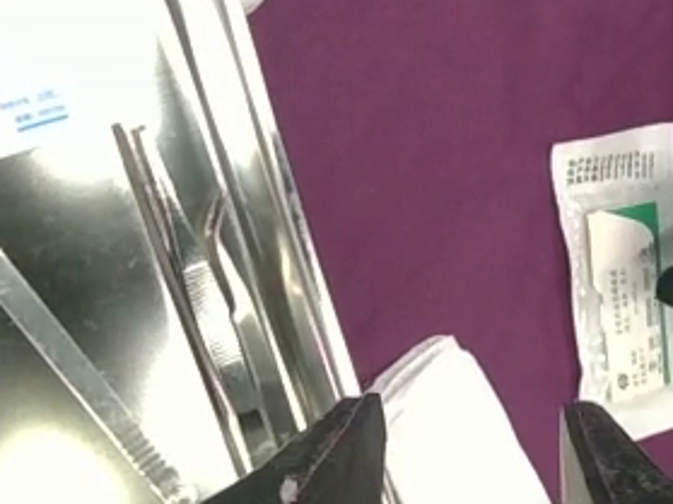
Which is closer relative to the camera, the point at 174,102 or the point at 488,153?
the point at 174,102

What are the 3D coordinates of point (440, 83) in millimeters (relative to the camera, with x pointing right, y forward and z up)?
(37, 339, 60)

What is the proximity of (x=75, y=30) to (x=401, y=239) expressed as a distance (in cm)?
12.3

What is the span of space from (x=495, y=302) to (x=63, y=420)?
15.4 cm

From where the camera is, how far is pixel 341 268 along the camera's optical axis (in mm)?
329

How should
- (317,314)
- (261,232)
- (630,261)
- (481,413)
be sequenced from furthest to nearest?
(630,261)
(481,413)
(261,232)
(317,314)

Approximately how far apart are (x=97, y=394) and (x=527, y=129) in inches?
6.97

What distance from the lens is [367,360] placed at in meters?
0.334

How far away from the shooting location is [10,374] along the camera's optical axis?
0.292 meters

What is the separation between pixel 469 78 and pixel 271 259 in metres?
0.101

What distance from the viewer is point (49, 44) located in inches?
11.07

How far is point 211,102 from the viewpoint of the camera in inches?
11.82

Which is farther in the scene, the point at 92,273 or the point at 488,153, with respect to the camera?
the point at 488,153

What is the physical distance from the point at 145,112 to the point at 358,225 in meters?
0.079

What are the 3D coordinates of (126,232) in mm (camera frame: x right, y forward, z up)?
(-61, 299, 5)

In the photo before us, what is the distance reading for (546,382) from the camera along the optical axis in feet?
1.193

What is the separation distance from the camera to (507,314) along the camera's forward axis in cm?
35.5

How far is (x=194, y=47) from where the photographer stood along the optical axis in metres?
0.297

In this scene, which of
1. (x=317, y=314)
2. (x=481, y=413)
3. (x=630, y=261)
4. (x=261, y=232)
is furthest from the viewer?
(x=630, y=261)

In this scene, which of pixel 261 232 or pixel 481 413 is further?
pixel 481 413

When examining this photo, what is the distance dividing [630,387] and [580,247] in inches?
2.56

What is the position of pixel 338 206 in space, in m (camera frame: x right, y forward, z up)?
(0.002, 0.327, 0.015)

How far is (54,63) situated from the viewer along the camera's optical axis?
282 millimetres
